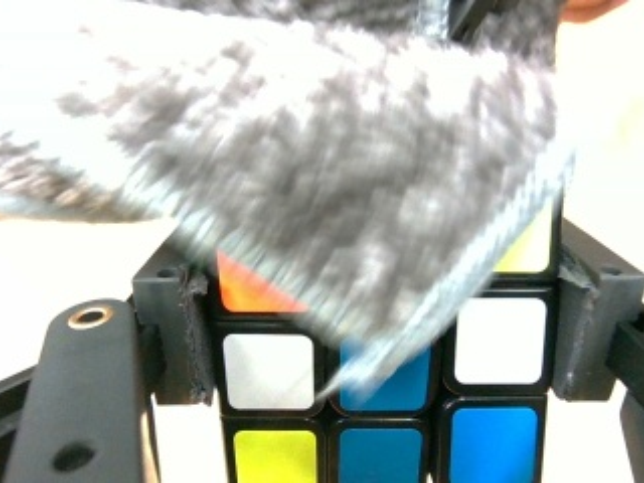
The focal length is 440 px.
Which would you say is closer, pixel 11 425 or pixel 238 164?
pixel 11 425

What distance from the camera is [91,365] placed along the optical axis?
0.062 metres

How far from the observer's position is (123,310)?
7.4cm

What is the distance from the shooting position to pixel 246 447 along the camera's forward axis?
0.089 meters

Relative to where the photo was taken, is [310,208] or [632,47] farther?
[632,47]

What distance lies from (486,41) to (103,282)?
8.99 inches

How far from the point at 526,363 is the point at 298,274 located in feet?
0.154

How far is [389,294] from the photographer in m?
0.073

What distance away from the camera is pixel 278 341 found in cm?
8.3

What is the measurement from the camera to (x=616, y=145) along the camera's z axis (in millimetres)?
219

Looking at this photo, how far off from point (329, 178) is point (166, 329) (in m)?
0.041

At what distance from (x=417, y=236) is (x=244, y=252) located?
0.098 ft

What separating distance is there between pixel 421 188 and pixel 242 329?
0.045 m

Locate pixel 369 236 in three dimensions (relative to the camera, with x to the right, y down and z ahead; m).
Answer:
(0.009, -0.001, 0.078)

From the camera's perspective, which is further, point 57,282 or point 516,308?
point 57,282

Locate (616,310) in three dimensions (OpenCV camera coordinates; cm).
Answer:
(5.0, 1.2, 7.2)

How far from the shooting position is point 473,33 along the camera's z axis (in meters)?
0.107

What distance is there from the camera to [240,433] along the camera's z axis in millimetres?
88

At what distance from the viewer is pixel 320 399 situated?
0.278ft

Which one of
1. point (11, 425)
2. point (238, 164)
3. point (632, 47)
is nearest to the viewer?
point (11, 425)

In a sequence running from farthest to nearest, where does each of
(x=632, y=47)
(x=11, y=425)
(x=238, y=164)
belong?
(x=632, y=47), (x=238, y=164), (x=11, y=425)

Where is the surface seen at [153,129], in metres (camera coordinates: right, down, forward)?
(-0.036, -0.024, 0.094)

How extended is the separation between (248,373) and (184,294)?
2.1 cm
